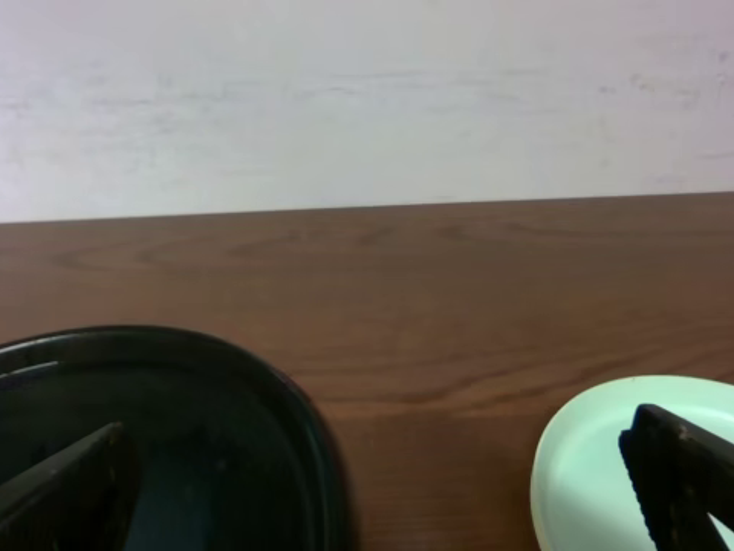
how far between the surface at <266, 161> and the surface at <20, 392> The vector from the surface at <266, 161> to the surface at <20, 392> has a length of 34.7 cm.
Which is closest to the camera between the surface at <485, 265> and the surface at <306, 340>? Between the surface at <485, 265> and the surface at <306, 340>, the one closer to the camera is the surface at <306, 340>.
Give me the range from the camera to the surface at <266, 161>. Along the camera's viewing axis, the surface at <266, 161> is 58.7 cm out.
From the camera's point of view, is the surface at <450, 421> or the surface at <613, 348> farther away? Of the surface at <613, 348> and the surface at <450, 421>, the one with the larger depth is the surface at <613, 348>.
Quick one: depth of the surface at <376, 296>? The surface at <376, 296> is at a depth of 44.9 cm.
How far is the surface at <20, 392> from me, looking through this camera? The camera sees the surface at <20, 392> at a depth of 34.7 cm.
